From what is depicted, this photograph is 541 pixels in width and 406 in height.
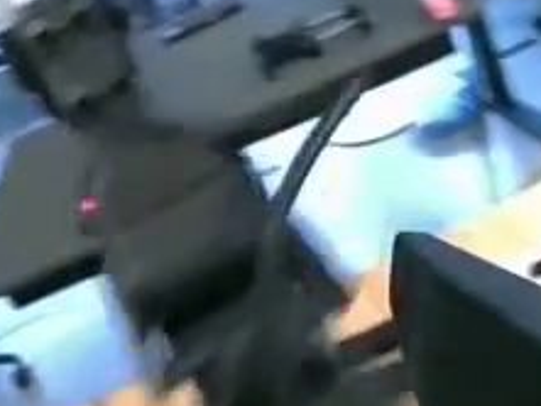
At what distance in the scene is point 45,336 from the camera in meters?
2.67

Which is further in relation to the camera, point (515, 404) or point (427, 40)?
point (427, 40)

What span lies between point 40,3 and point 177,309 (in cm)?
23.2

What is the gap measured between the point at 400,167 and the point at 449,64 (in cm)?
67.0

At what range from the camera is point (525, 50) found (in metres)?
3.14

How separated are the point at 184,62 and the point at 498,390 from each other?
3.954 feet

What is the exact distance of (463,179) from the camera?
254.5cm

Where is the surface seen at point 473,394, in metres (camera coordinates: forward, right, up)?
(0.093, 0.022, -0.021)

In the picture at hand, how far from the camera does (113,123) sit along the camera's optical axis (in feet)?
1.20

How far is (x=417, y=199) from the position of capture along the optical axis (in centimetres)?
255.0

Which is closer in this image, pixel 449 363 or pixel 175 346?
pixel 449 363

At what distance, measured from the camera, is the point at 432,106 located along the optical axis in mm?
3013

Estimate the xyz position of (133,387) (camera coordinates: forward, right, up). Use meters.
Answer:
(0.853, -0.148, -0.195)

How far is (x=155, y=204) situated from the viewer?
32.2cm

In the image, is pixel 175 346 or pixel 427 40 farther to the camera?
pixel 427 40

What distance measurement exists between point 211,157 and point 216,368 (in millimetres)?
92

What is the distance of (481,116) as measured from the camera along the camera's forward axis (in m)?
2.85

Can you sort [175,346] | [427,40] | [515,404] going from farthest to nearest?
[427,40]
[175,346]
[515,404]

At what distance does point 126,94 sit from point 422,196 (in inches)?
87.84

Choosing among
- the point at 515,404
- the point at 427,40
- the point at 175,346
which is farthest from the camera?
the point at 427,40

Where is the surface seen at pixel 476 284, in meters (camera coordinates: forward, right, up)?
(0.093, 0.022, -0.009)

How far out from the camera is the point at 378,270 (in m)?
0.85

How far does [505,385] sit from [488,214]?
31.60 inches
